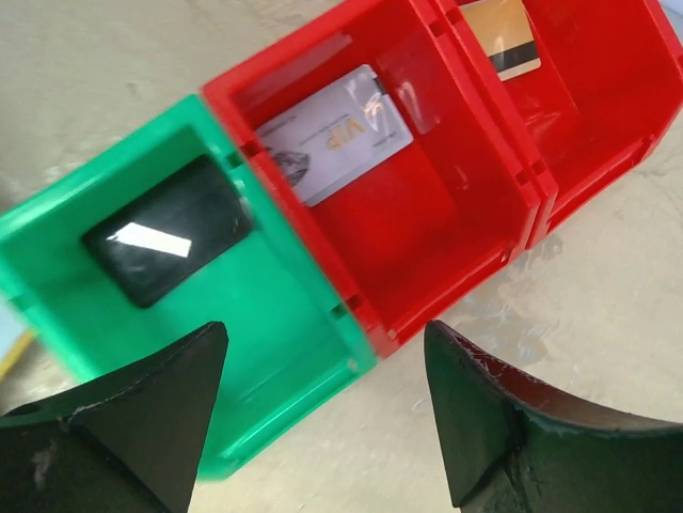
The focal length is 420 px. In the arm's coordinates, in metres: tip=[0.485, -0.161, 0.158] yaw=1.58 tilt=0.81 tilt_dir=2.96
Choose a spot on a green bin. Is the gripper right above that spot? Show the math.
Green bin: pixel (297, 347)
Going straight down, the gripper lands at: (293, 289)
Gap right in the image ≈ 0.003 m
Gap up in the image ≈ -0.039 m
Image right, in the arm's axes = (cos(yaw), sin(yaw)) = (cos(1.58), sin(1.58)) = (-0.009, 1.000)
Image up, in the arm's axes = (-sin(yaw), cos(yaw)) = (-1.000, -0.009)
Move = gap right × image right + gap up × image up = 0.003 × (-0.009, 1.000) + (-0.039) × (-1.000, -0.009) = (0.039, 0.003) m
New position = tip + move = (0.485, -0.161) + (0.039, 0.003) = (0.524, -0.158) m
Length of the move = √(0.039² + 0.003²) = 0.039 m
Lined up (within 0.02 m)? 0.039 ≥ 0.02, so no
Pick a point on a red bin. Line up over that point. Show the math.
Red bin: pixel (407, 237)
Going straight down, the gripper lands at: (293, 289)
Gap right in the image ≈ 0.079 m
Gap up in the image ≈ 0.035 m
Image right, in the arm's axes = (cos(yaw), sin(yaw)) = (cos(1.58), sin(1.58)) = (-0.009, 1.000)
Image up, in the arm's axes = (-sin(yaw), cos(yaw)) = (-1.000, -0.009)
Move = gap right × image right + gap up × image up = 0.079 × (-0.009, 1.000) + 0.035 × (-1.000, -0.009) = (-0.036, 0.079) m
New position = tip + move = (0.485, -0.161) + (-0.036, 0.079) = (0.449, -0.082) m
Length of the move = √((-0.036)² + 0.079²) = 0.087 m
Lined up already (within 0.02 m)? 0.087 ≥ 0.02, so no
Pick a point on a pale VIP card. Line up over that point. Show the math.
Pale VIP card: pixel (326, 141)
Going straight down, the gripper lands at: (293, 289)
Gap right in the image ≈ 0.021 m
Gap up in the image ≈ 0.097 m
Image right, in the arm's axes = (cos(yaw), sin(yaw)) = (cos(1.58), sin(1.58)) = (-0.009, 1.000)
Image up, in the arm's axes = (-sin(yaw), cos(yaw)) = (-1.000, -0.009)
Move = gap right × image right + gap up × image up = 0.021 × (-0.009, 1.000) + 0.097 × (-1.000, -0.009) = (-0.097, 0.020) m
New position = tip + move = (0.485, -0.161) + (-0.097, 0.020) = (0.388, -0.141) m
Length of the move = √((-0.097)² + 0.020²) = 0.099 m
Lined up already (within 0.02 m)? 0.099 ≥ 0.02, so no
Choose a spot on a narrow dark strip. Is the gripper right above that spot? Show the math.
Narrow dark strip: pixel (508, 59)
Going straight down, the gripper lands at: (293, 289)
Gap right in the image ≈ 0.151 m
Gap up in the image ≈ 0.162 m
Image right, in the arm's axes = (cos(yaw), sin(yaw)) = (cos(1.58), sin(1.58)) = (-0.009, 1.000)
Image up, in the arm's axes = (-sin(yaw), cos(yaw)) = (-1.000, -0.009)
Move = gap right × image right + gap up × image up = 0.151 × (-0.009, 1.000) + 0.162 × (-1.000, -0.009) = (-0.163, 0.150) m
New position = tip + move = (0.485, -0.161) + (-0.163, 0.150) = (0.322, -0.011) m
Length of the move = √((-0.163)² + 0.150²) = 0.222 m
Lined up (within 0.02 m)? 0.222 ≥ 0.02, so no
